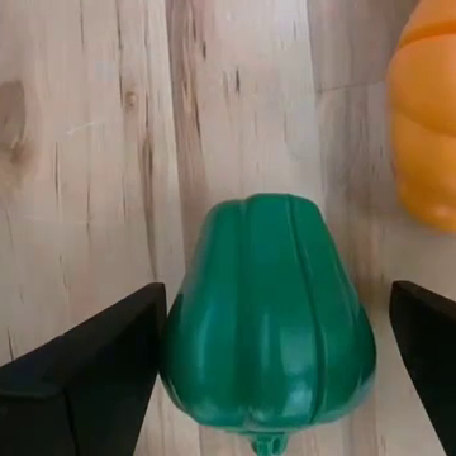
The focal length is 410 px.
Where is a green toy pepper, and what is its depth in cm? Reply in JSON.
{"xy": [269, 360], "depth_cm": 7.9}
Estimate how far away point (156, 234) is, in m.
0.131
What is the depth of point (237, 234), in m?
0.092
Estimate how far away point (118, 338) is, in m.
0.075
